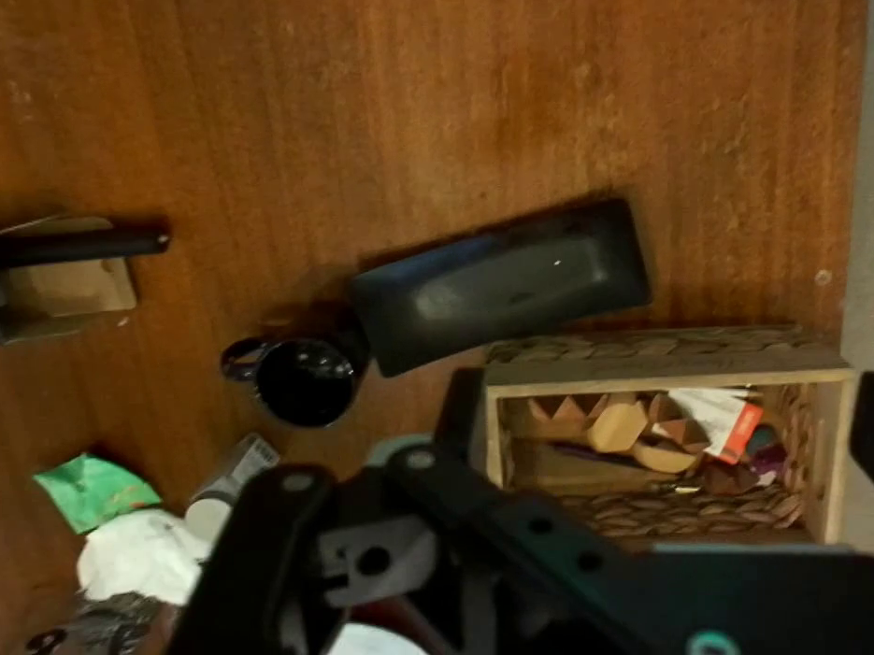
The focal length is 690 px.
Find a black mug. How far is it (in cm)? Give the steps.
Position in the image: (302, 371)
Endpoints: (293, 337), (293, 424)
Apparent size = 424 - 337 = 87 px
Physical size: about 7.2 cm
Distance = focal length * physical size / apparent size = 690 * 7.2 / 87 = 57.1 cm
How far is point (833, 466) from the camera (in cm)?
56.4
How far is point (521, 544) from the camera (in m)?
0.087
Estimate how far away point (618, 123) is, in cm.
58.9
